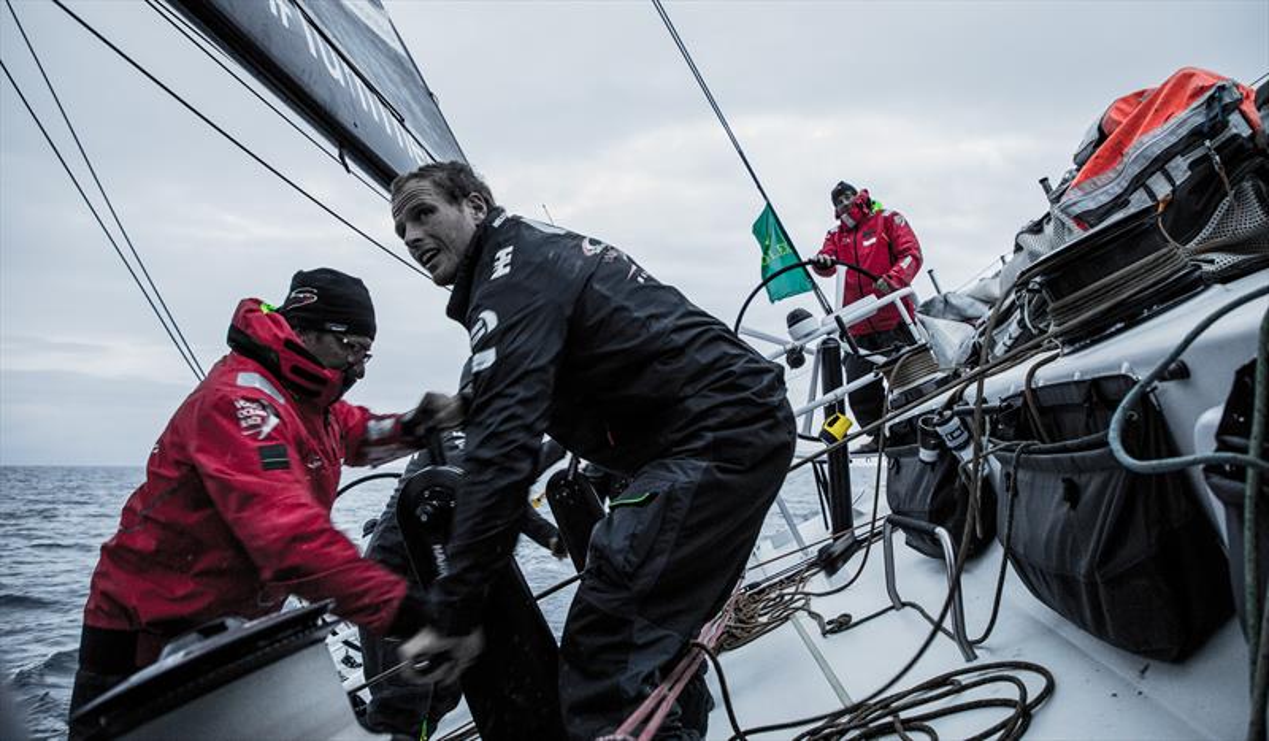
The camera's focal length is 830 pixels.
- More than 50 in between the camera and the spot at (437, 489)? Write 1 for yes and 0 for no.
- 1
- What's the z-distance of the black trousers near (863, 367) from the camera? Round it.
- ~410 cm
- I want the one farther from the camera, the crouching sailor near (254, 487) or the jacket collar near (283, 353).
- The jacket collar
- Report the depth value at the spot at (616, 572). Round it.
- ~143 cm
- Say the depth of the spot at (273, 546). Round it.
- ~150 cm
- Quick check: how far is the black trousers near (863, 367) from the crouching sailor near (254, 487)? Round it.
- ~314 cm
